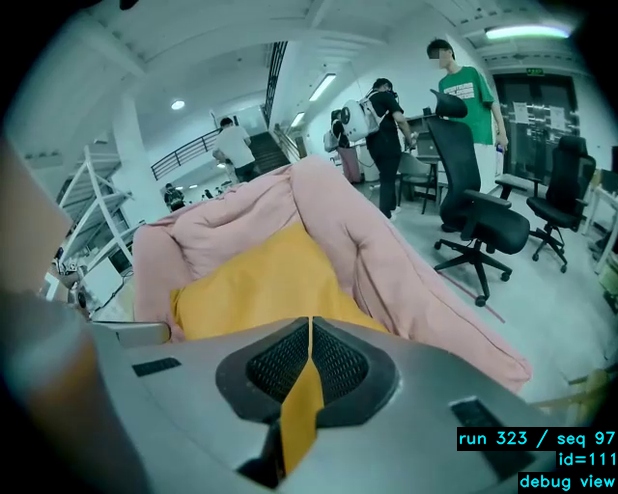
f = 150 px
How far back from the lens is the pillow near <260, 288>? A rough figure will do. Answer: 24 centimeters
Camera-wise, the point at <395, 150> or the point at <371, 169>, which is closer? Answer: the point at <395, 150>
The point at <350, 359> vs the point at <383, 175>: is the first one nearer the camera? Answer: yes
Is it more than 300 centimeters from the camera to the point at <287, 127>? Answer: yes
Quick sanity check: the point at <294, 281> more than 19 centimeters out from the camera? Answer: yes
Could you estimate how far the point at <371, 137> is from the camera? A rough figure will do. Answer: 116 centimeters
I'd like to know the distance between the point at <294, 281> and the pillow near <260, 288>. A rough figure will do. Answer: 6 centimeters
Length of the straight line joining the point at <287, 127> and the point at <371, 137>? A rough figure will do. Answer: 445 centimeters
